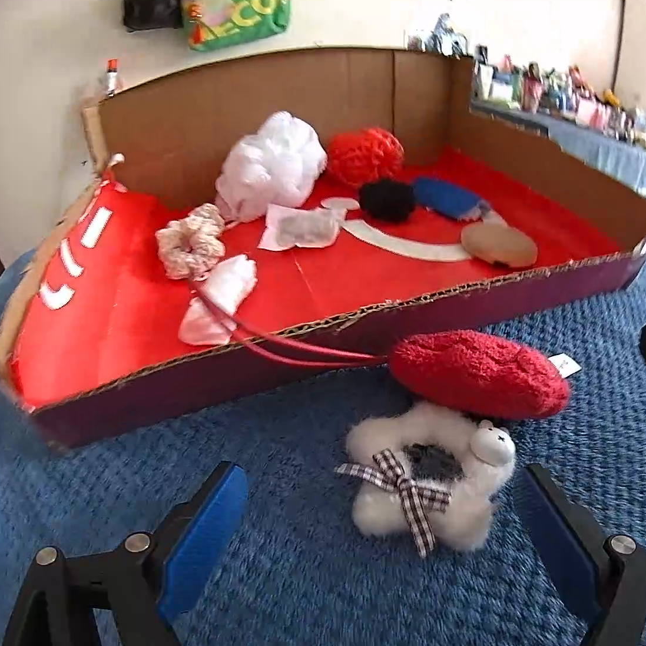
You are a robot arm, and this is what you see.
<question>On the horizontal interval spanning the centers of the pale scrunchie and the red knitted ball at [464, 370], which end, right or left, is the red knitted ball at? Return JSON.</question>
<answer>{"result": "right"}</answer>
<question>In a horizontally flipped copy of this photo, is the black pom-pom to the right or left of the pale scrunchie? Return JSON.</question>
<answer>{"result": "left"}</answer>
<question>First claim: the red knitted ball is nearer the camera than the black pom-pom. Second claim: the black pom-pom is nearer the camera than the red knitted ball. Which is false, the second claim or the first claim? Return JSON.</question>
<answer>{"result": "the second claim"}</answer>
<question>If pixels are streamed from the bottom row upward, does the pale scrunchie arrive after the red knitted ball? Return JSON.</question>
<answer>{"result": "yes"}</answer>
